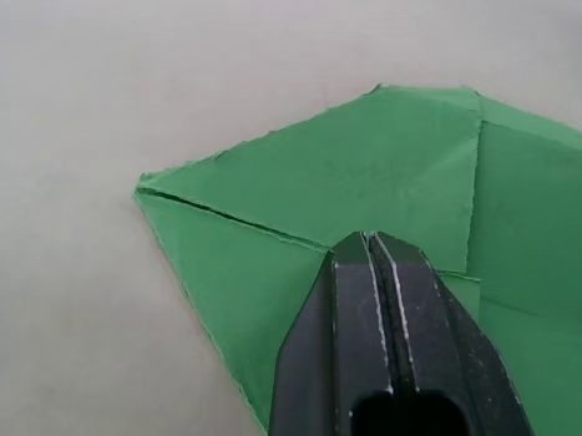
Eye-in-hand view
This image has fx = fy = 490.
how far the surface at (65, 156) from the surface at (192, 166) Approximately 0.034 m
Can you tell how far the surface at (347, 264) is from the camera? Approximately 0.070 m
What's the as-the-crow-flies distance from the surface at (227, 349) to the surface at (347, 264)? Approximately 0.032 m
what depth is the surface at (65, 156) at Approximately 0.122 m
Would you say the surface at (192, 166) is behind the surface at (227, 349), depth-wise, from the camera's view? Yes
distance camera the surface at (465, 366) Approximately 0.060 m
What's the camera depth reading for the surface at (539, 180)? Approximately 0.116 m
